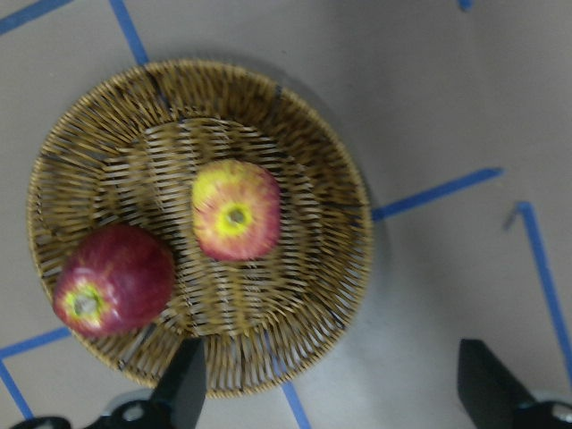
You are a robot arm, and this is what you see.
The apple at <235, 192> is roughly 0.06 m across.
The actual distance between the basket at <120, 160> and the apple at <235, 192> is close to 0.11 m.
